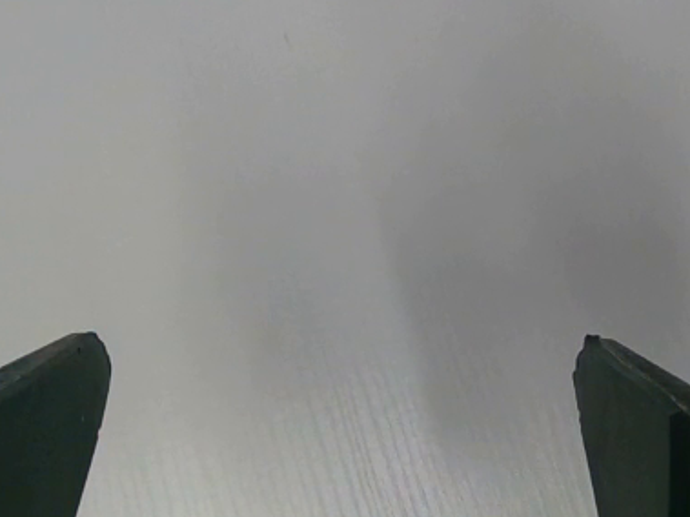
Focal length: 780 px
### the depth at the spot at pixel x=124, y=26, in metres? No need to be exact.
0.27

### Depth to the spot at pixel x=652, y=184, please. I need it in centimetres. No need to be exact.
20

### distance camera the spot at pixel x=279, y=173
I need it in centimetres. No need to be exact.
25

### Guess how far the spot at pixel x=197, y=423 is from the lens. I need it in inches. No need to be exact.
10

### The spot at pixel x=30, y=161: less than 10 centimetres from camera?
nope

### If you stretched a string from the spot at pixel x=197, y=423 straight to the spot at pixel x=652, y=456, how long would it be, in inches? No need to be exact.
7

